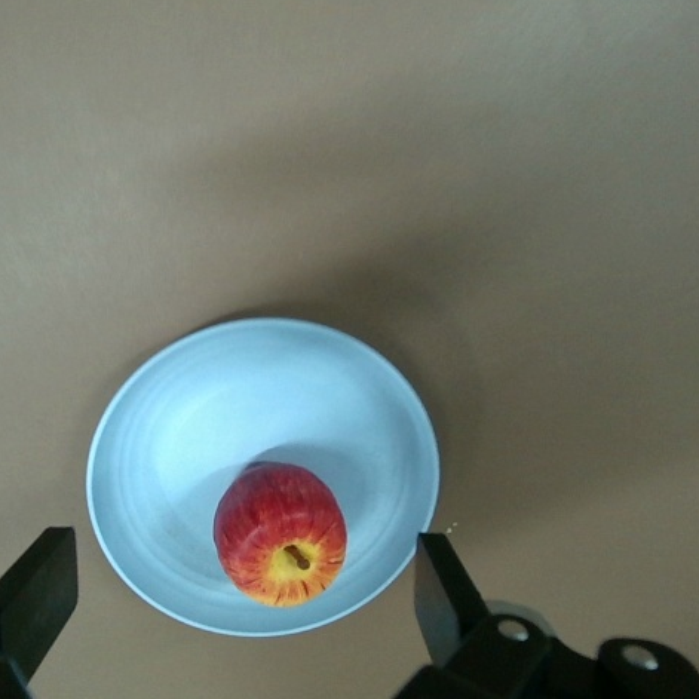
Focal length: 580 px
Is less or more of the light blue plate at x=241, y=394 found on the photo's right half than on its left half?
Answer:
Less.
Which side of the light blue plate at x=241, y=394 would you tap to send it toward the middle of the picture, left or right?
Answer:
Left.
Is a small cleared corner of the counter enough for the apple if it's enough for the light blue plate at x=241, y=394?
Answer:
Yes.
